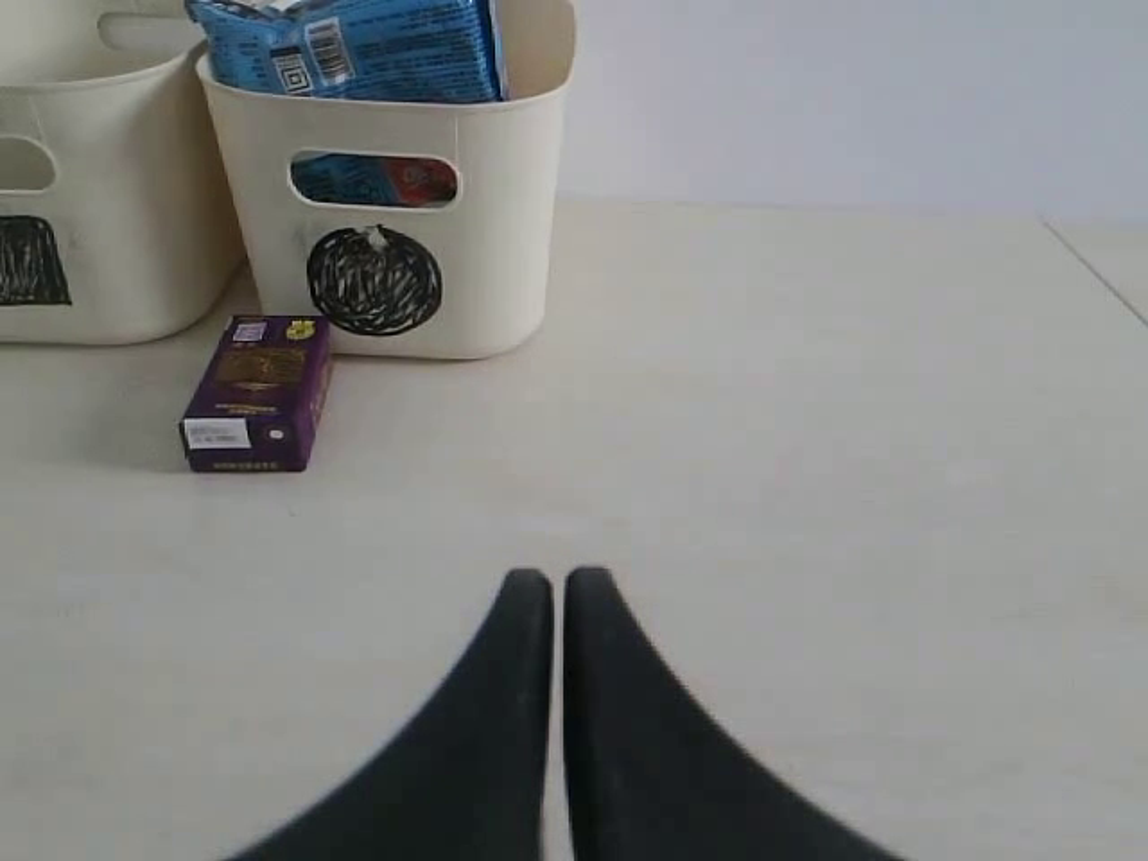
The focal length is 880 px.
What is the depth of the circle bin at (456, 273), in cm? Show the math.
Real size ≈ 15.6 cm
Opposite edges: (242, 227), (556, 166)
Apparent size = sqrt((556 - 242)^2 + (227 - 166)^2) = 320 px
Distance from the camera = focal length * real size / apparent size = 880 * 15.6 / 320 = 42.9 cm
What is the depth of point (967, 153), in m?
0.632
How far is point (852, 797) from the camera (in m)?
0.282
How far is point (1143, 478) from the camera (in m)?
0.416
